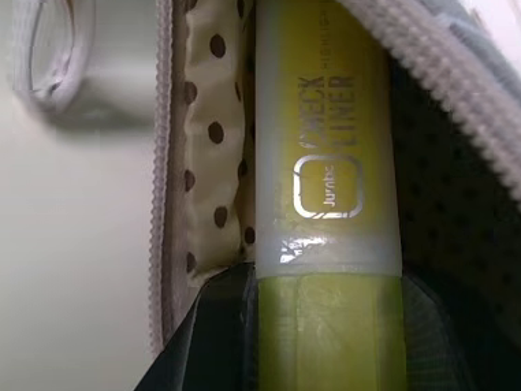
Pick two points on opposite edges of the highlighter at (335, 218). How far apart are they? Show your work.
Physical size ≈ 2.4 cm
Opposite edges: (257, 220), (397, 218)
Size in the image = √((397 − 257)² + (220 − 218)²) = 140 px
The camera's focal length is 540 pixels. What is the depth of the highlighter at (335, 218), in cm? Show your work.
Distance from the camera = focal length × physical size / size in the image = 540 × 2.4 / 140 = 9.3 cm
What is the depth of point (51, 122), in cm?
13.7
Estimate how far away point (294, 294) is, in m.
0.088
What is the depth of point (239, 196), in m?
0.102
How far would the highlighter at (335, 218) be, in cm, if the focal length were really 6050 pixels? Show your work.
Distance from the camera = focal length × physical size / size in the image = 6050 × 2.4 / 140 = 103.7 cm
